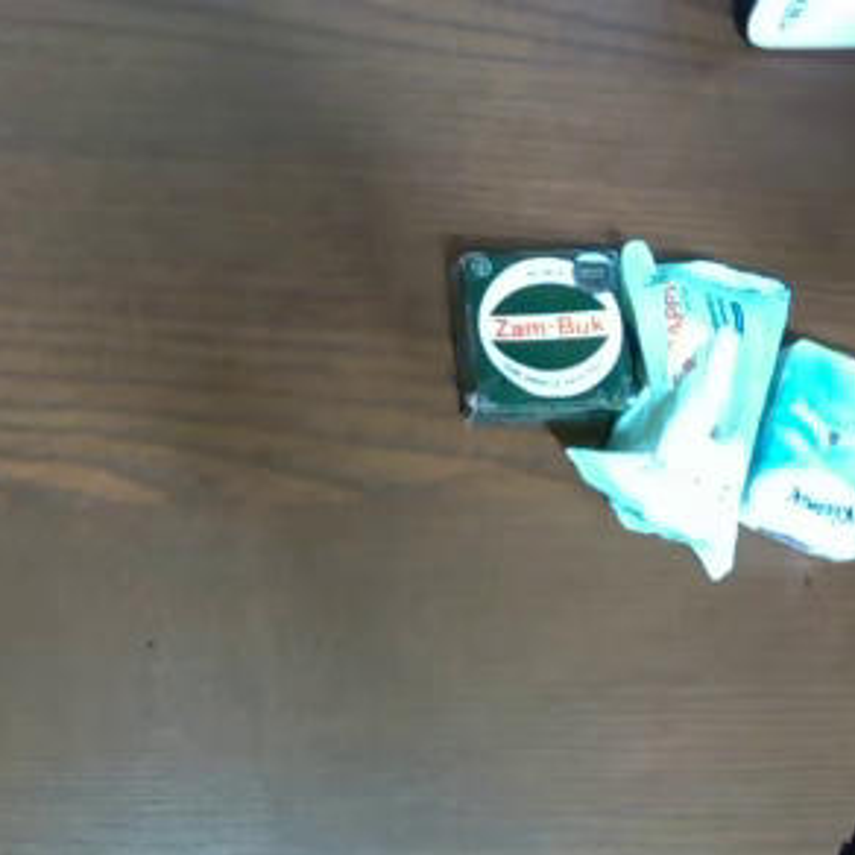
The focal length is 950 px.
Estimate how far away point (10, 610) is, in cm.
35.1
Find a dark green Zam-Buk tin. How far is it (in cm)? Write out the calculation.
Location: (549, 361)
Edge pixels: (541, 250), (548, 419)
Apparent span = sqrt((548 - 541)**2 + (419 - 250)**2) = 169 px
Actual span ~ 6.7 cm
Distance from the camera = focal length * actual span / apparent span = 950 * 6.7 / 169 = 37.7 cm
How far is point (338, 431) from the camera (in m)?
0.374
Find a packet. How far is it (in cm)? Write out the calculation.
Location: (841, 399)
Edge pixels: (802, 549), (849, 358)
Apparent span = sqrt((849 - 802)**2 + (549 - 358)**2) = 197 px
Actual span ~ 7.8 cm
Distance from the camera = focal length * actual span / apparent span = 950 * 7.8 / 197 = 37.6 cm
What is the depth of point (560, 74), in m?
0.409
